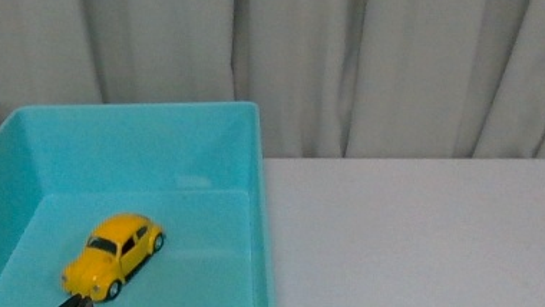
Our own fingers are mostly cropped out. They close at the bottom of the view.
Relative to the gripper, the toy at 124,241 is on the left.
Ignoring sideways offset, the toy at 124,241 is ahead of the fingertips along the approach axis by 11.5 inches.
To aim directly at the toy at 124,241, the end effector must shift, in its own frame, down.
